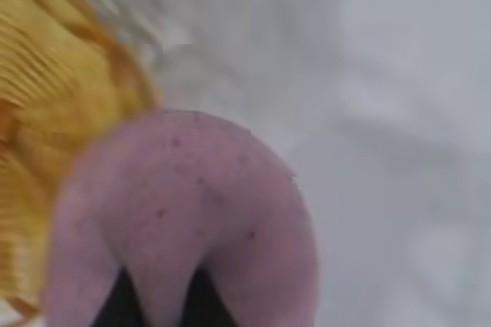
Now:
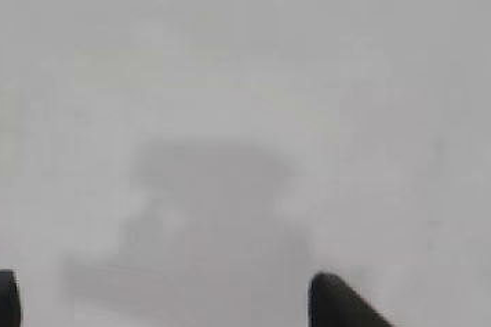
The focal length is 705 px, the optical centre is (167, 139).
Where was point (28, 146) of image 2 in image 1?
[336, 109]
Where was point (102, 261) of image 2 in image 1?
[402, 319]
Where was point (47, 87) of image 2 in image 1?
[400, 18]
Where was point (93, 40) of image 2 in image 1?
out of view
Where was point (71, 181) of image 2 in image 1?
[390, 185]
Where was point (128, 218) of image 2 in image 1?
[466, 270]
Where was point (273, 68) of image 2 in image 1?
out of view
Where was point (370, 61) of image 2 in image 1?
out of view
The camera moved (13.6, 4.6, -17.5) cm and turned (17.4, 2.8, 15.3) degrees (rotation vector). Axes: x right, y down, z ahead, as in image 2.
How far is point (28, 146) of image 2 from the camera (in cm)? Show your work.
Same point in image 1: (336, 109)
Lens distortion: small
With the camera's turn undone = (336, 109) rotated by (-17.4, -2.8, -15.3) degrees = (319, 283)
Parallax in x = 319 - 28 = 291 px
Pixels from centre = 319 - 167 = 152 px
Depth = (focal length * move right - pixels from centre * move ahead) / parallax = (705 * 13.6 - 152 * (-17.5)) / 291 = (9588 - (-2660)) / 291 = 12248 / 291 = 42.1 cm
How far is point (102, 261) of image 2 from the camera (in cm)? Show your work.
Same point in image 1: (402, 319)
Lens distortion: small
With the camera's turn undone = (402, 319) rotated by (-17.4, -2.8, -15.3) degrees = (463, 490)
Parallax in x = 463 - 102 = 361 px
Pixels from centre = 463 - 167 = 296 px
Depth = (focal length * move right - pixels from centre * move ahead) / parallax = (705 * 13.6 - 296 * (-17.5)) / 361 = (9588 - (-5180)) / 361 = 14768 / 361 = 40.9 cm
